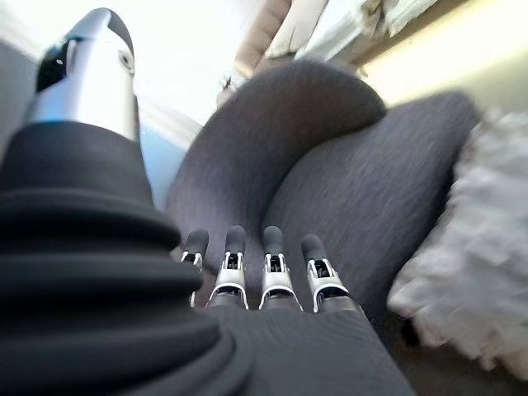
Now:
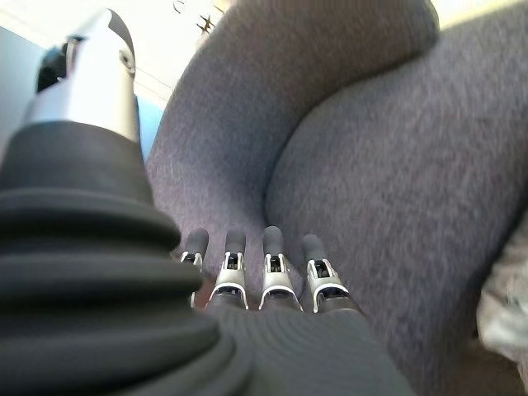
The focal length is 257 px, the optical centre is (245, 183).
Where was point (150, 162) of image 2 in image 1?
[172, 187]
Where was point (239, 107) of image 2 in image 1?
[246, 150]
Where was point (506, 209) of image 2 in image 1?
[407, 225]
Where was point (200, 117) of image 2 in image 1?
[215, 156]
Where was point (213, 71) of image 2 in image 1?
[228, 123]
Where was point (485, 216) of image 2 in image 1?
[392, 228]
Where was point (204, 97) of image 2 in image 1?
[219, 142]
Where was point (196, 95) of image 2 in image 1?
[214, 140]
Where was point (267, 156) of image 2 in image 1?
[266, 189]
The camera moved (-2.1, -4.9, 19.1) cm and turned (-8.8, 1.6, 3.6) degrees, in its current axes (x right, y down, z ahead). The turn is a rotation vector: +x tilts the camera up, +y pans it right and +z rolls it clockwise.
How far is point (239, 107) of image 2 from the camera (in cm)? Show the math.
Same point in image 1: (246, 150)
Lens distortion: small
Corrected for the turn = (246, 150) rotated by (8.8, -1.6, -3.6) degrees = (235, 109)
Shift in x = 235 - 239 = -4 px, too small to triangulate
Depth by eye: about 77.1 cm
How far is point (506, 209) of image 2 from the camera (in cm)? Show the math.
Same point in image 1: (407, 225)
Lens distortion: too large to triangulate
Depth by eye: about 31.6 cm
